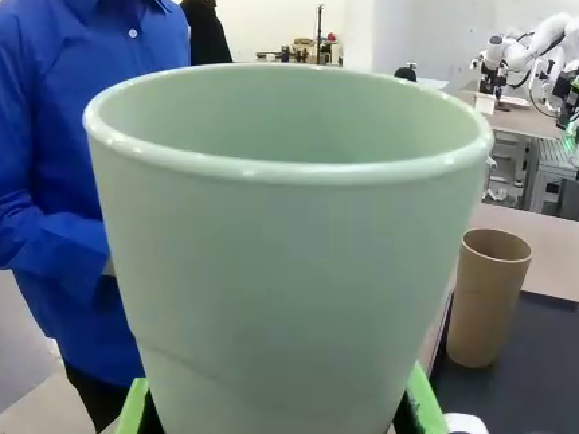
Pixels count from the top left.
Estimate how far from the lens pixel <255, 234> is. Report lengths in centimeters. 6.3 cm
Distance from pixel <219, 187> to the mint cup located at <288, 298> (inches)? 0.7 in
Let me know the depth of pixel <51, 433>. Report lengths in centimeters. 145.5 cm
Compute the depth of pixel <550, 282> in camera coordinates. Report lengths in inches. 30.0 in
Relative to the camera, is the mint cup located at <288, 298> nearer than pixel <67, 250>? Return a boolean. true
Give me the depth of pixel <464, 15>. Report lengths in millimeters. 4208 mm
